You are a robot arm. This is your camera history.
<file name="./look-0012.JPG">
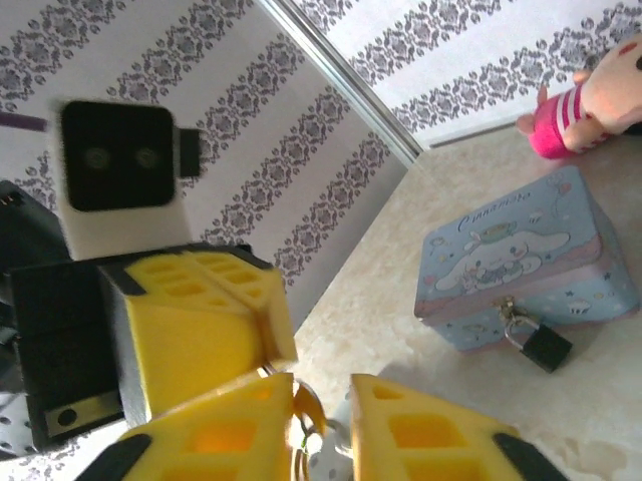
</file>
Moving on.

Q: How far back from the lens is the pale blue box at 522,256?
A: About 34.1 cm from the camera.
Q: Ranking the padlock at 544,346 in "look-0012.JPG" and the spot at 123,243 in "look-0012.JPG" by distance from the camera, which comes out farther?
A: Probably the padlock at 544,346 in "look-0012.JPG".
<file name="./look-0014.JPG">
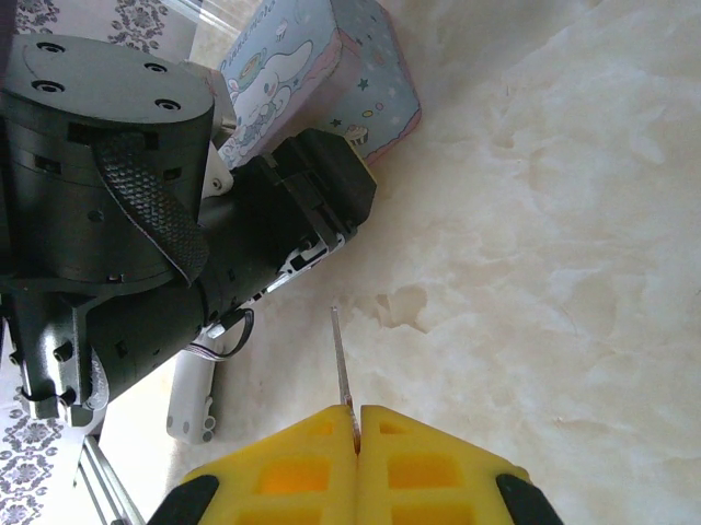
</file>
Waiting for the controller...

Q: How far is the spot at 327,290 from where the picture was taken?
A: That's 31.2 cm.
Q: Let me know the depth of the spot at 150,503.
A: Its depth is about 45.9 cm.
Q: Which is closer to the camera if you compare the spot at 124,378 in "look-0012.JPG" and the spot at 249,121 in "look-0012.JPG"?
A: Closer: the spot at 124,378 in "look-0012.JPG"
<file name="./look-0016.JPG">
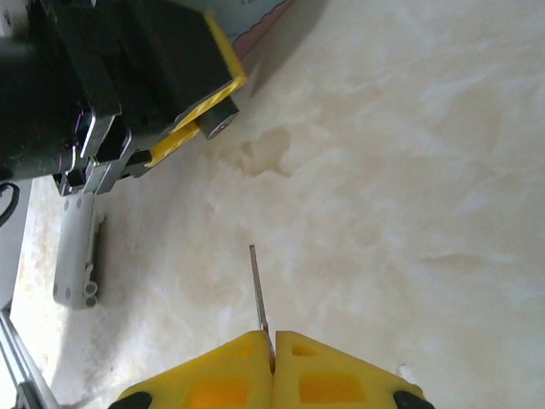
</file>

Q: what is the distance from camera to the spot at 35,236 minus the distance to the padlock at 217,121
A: 32.1 cm, approximately.
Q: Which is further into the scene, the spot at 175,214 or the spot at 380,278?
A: I'd go with the spot at 175,214.
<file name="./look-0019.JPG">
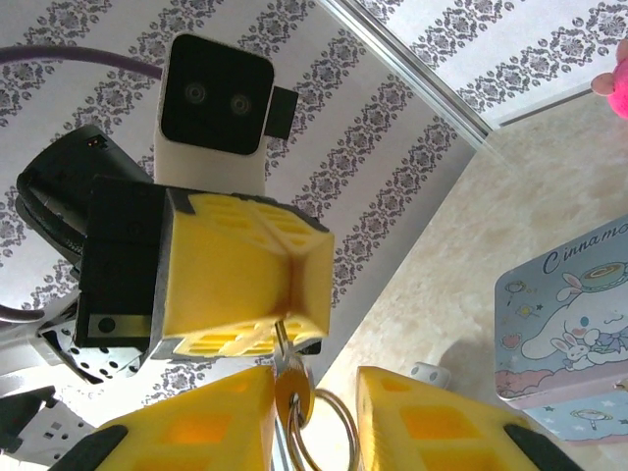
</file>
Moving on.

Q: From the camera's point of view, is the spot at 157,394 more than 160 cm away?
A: No.
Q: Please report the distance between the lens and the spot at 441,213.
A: Estimated at 74.7 cm.
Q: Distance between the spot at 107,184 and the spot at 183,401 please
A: Around 9.8 cm.
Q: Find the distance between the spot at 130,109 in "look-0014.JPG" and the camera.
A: 12.3 cm.
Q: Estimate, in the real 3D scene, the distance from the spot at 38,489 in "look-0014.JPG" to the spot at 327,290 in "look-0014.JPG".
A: 65.5 cm or so.
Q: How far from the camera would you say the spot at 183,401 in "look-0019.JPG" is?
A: It's about 7.2 cm away.
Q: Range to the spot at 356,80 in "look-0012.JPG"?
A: Somewhere near 80.7 cm.
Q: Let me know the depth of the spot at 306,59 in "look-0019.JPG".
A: 77.3 cm from the camera.
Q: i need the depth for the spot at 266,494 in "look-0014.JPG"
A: Depth: 6.6 cm.
